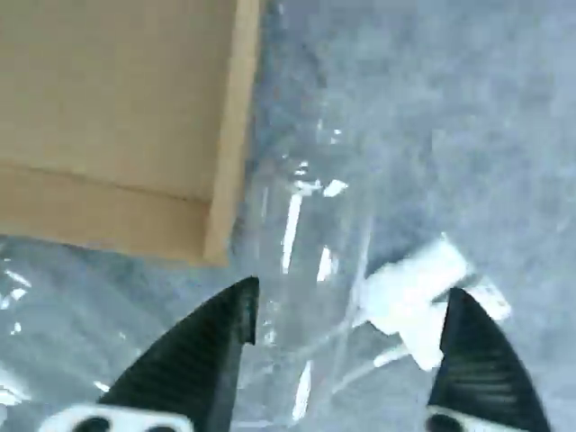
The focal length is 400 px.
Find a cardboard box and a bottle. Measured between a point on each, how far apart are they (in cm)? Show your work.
Cardboard box: pixel (127, 94), depth ≈ 14.0 cm
Bottle: pixel (307, 213), depth ≈ 15.6 cm
Difference in the image plane ≈ 7.5 cm
Depth difference = 15.6 − 14.0 = 1.6 cm
Straight-line distance = √(difference in the image plane² + depth difference²) = √(7.5² + 1.6²) = 7.7 cm
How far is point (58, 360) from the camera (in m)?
0.191
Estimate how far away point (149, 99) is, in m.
0.141
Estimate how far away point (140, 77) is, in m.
0.138
